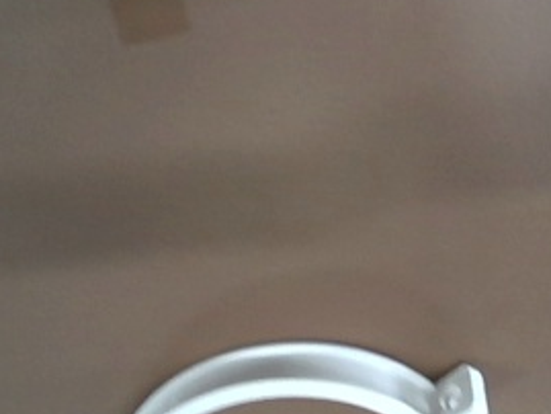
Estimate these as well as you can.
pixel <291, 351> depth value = 12.4 inches.
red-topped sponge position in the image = Not in frame.
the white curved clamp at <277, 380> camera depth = 11.8 inches.
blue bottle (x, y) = Not in this picture.
